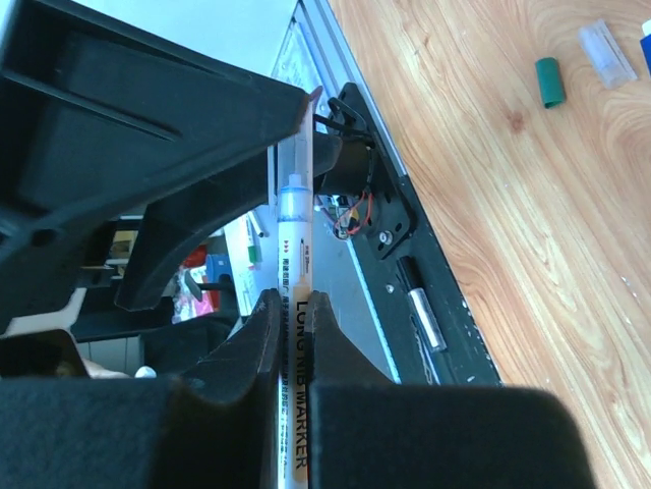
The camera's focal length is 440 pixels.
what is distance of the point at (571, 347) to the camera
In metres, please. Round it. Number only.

0.28

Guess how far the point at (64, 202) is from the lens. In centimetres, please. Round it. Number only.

12

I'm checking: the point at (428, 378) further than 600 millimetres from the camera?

no

